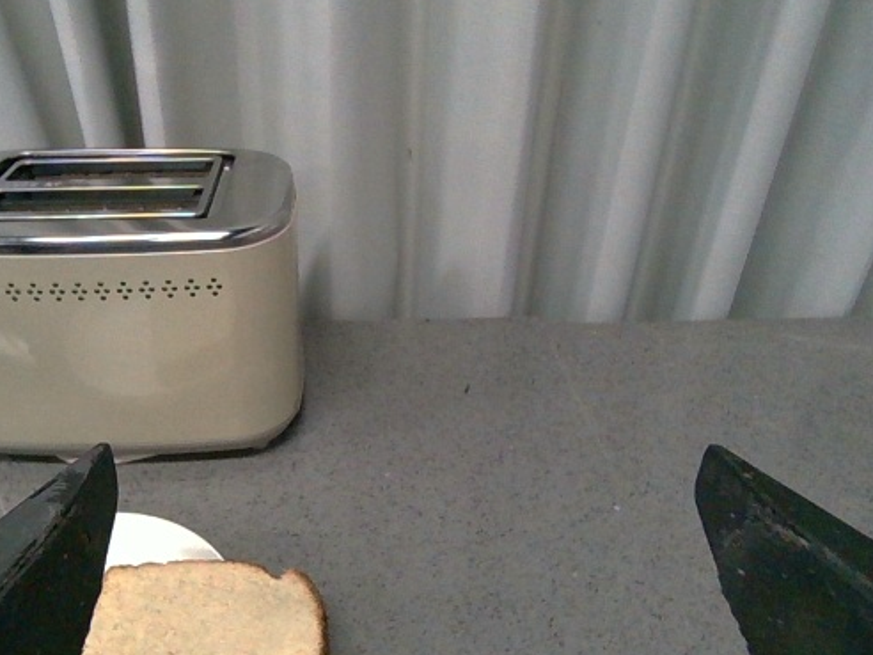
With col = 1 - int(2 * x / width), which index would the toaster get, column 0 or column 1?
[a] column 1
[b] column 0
[a]

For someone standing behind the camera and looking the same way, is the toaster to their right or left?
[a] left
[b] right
[a]

